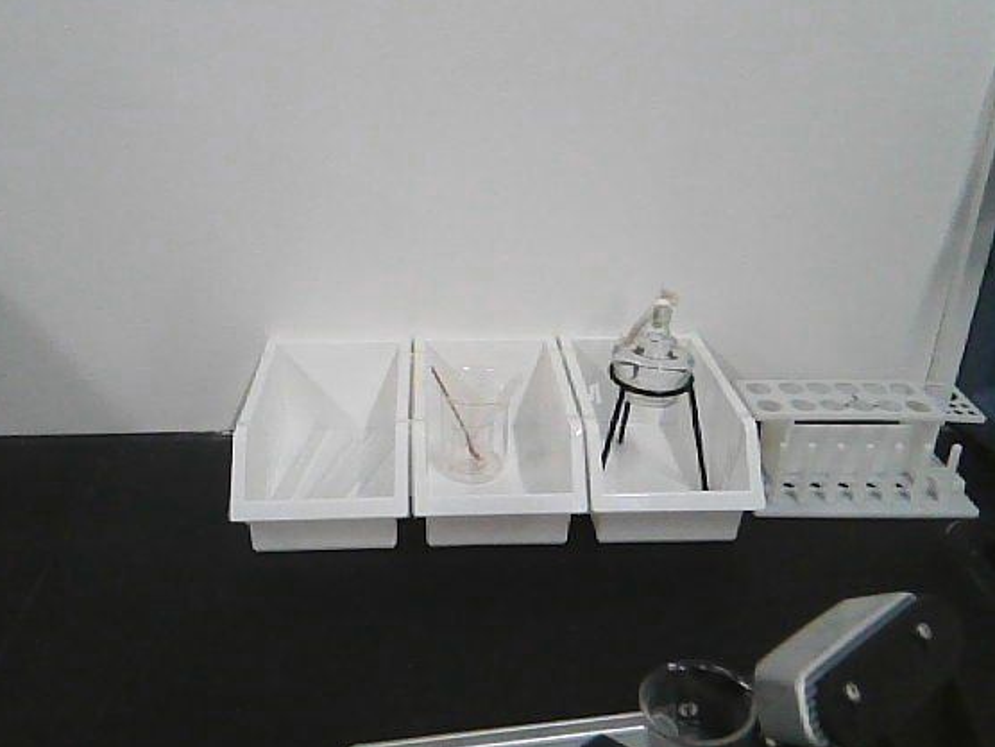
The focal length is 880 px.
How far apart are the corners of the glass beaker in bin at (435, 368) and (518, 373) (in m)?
0.09
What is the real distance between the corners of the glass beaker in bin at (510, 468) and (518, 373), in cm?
10.5
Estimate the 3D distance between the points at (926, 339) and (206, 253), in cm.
78.6
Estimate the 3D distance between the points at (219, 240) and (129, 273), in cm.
10.3
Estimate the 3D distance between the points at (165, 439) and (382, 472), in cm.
26.0
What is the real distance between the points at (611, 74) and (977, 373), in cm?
52.0
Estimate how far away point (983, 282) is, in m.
0.93
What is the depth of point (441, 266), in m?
0.93
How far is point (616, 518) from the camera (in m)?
0.79
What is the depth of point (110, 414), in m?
0.98
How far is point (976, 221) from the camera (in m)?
0.91
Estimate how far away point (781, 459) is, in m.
0.88
